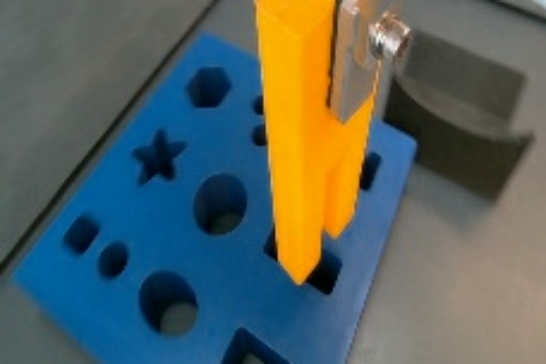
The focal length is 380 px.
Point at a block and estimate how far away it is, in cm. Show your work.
Pixel: (164, 267)
Edges: (84, 182), (356, 322)
Size in the image = √((356 - 84)² + (322 - 182)²) = 306 px
True size ≈ 22.8 cm
Depth = focal length × true size / size in the image = 380 × 22.8 / 306 = 28.3 cm
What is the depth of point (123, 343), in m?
0.24
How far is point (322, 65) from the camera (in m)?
0.13
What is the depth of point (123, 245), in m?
0.28
